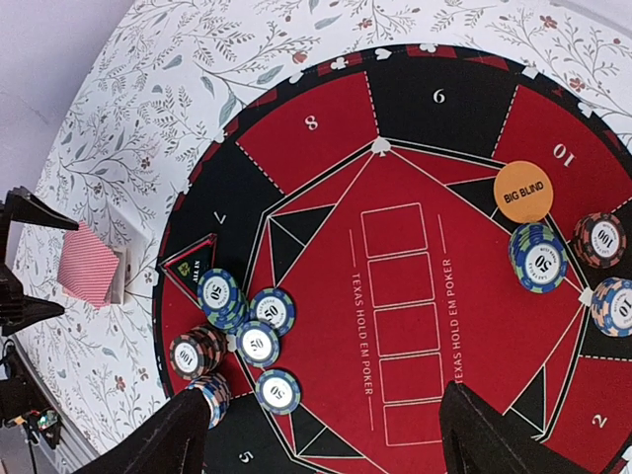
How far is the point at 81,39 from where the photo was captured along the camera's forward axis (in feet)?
1.360

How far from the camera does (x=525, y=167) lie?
0.717 ft

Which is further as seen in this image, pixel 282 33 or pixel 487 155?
pixel 282 33

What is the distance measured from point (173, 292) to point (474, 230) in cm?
26.7

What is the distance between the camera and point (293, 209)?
10.73 inches

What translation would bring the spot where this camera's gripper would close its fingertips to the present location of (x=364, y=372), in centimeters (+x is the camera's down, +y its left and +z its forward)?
(5.1, -3.4, 14.3)

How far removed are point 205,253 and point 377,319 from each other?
0.515 feet

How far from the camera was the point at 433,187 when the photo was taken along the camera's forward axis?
24.2cm

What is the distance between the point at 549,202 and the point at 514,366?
0.124 m

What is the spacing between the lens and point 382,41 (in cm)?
27.5

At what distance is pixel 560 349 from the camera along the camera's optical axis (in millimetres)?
195

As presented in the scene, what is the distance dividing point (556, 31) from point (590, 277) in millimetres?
231

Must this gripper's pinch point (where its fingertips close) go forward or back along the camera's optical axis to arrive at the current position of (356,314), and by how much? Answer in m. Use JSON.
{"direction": "forward", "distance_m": 0.152}

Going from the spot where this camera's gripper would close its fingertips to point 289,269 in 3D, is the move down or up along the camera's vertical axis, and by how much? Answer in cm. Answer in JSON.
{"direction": "up", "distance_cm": 2.5}

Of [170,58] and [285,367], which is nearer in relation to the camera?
[285,367]

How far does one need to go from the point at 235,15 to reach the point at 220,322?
1.122 feet

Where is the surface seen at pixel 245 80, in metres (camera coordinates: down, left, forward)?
(-0.156, 0.073, 0.312)

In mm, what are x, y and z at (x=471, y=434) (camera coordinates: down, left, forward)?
(53, -40, 71)

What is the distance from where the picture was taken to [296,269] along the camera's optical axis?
0.264 meters

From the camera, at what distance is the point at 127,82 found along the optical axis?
378 mm

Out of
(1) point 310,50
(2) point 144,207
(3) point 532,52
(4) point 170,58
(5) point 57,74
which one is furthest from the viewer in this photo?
(5) point 57,74

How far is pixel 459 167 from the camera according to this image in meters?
0.238

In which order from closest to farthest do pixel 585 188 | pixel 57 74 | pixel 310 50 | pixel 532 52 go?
pixel 585 188
pixel 532 52
pixel 310 50
pixel 57 74

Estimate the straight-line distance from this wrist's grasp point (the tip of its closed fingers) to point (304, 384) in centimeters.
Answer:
16.9

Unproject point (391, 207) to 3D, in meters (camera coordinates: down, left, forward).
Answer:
(-0.020, -0.056, 0.249)

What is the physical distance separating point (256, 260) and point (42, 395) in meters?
0.438
